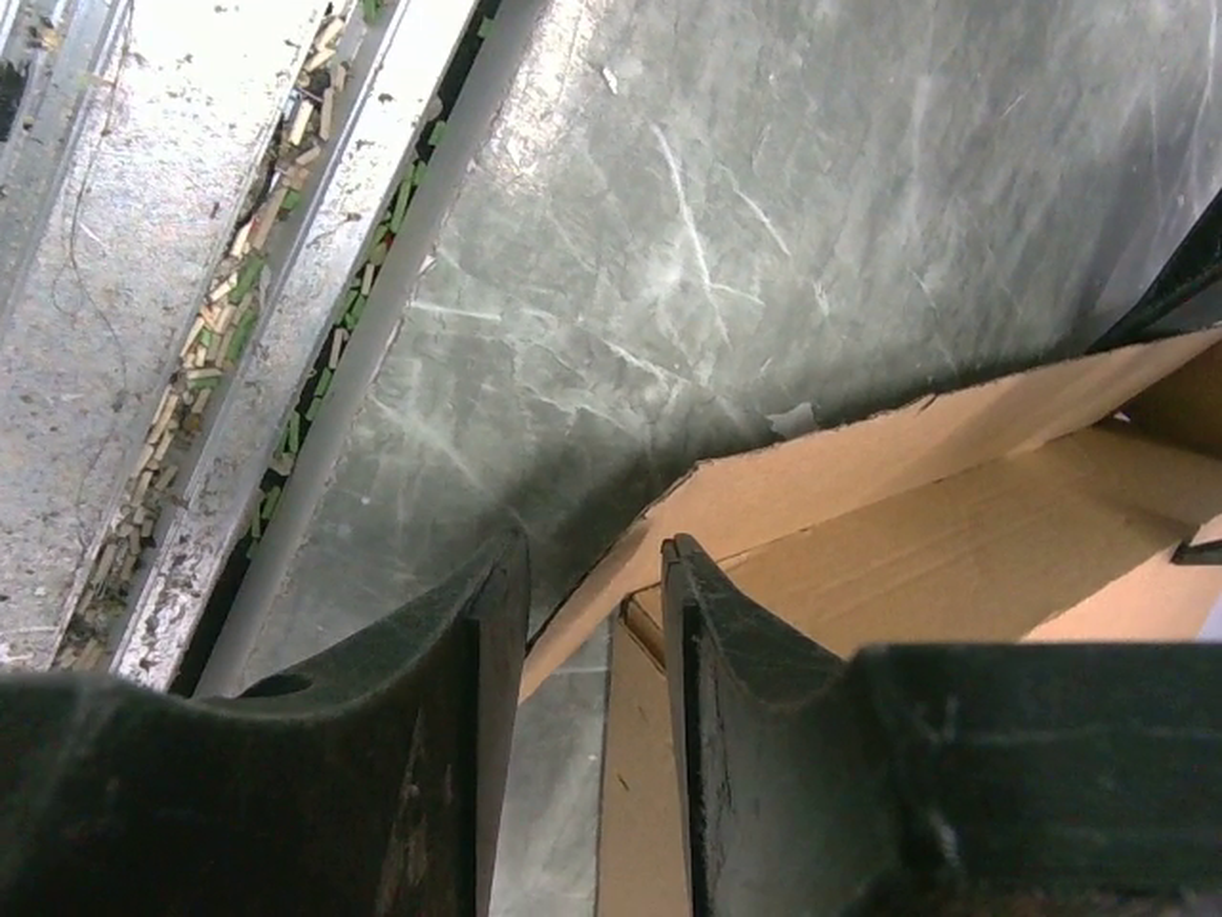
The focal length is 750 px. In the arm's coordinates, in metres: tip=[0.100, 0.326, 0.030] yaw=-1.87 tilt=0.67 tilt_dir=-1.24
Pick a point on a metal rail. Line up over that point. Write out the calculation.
Metal rail: at (287, 384)
Spot straight below the gripper: (555, 485)
Error right in the picture ≈ -0.049 m
Error up in the picture ≈ 0.036 m
Picture right, in the arm's axes = (cos(yaw), sin(yaw)) = (cos(-1.87), sin(-1.87)) = (-0.295, -0.956)
Picture up, in the arm's axes = (-sin(yaw), cos(yaw)) = (0.956, -0.295)
Move = error right * picture right + error up * picture up = -0.049 * (-0.295, -0.956) + 0.036 * (0.956, -0.295) = (0.049, 0.036) m
Target = tip + move = (0.100, 0.326) + (0.049, 0.036) = (0.149, 0.362) m
Distance to move = sqrt(0.049^2 + 0.036^2) = 0.061 m
Lined up to begin with (within 0.02 m)? 0.061 >= 0.02, so no
